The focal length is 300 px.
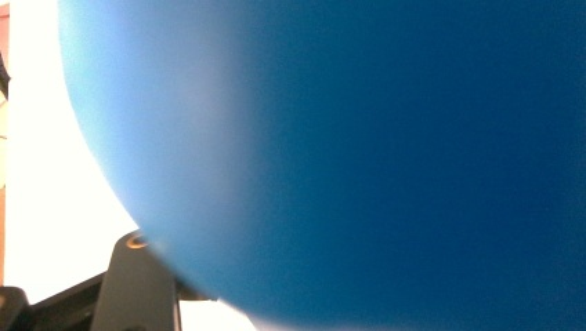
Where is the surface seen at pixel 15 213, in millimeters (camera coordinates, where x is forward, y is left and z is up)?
(199, 184, -32)

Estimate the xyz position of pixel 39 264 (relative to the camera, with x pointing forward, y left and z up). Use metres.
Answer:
(0.177, 0.150, -0.059)

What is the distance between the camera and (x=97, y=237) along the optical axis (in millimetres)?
185

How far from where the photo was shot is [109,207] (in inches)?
7.77

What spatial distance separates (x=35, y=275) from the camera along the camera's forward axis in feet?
0.569

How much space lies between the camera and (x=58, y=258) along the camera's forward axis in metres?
0.179

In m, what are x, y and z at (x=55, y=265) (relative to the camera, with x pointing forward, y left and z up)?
(0.176, 0.140, -0.060)

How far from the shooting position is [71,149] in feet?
0.752

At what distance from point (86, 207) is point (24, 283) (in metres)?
0.051

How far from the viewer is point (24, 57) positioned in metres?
0.309

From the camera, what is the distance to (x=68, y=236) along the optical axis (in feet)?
0.613

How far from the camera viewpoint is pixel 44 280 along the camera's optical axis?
171 mm

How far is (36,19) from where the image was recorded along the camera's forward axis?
13.97 inches
